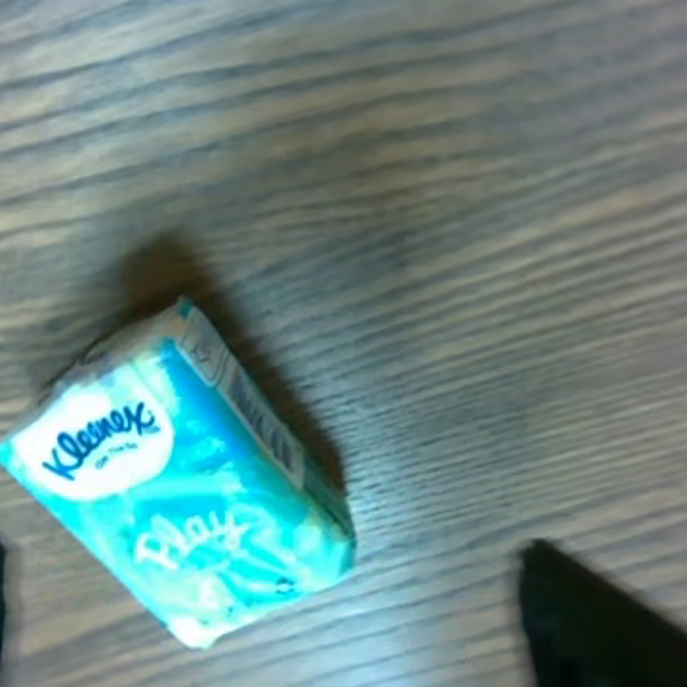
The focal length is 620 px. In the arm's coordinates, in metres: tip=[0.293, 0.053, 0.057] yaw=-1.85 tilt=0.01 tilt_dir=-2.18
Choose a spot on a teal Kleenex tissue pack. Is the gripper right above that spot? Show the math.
Teal Kleenex tissue pack: at (153, 455)
Where the gripper would land: (275, 371)
Gap right in the image ≈ -0.026 m
Gap up in the image ≈ -0.004 m
Image right, in the arm's axes = (cos(yaw), sin(yaw)) = (cos(-1.85), sin(-1.85)) = (-0.276, -0.961)
Image up, in the arm's axes = (-sin(yaw), cos(yaw)) = (0.961, -0.276)
Move = gap right * image right + gap up * image up = -0.026 * (-0.276, -0.961) + (-0.004) * (0.961, -0.276) = (0.003, 0.026) m
Goal = tip + move = (0.293, 0.053) + (0.003, 0.026) = (0.296, 0.079) m
Distance to move = sqrt(0.003^2 + 0.026^2) = 0.026 m
Lined up (within 0.02 m)? 0.026 >= 0.02, so no
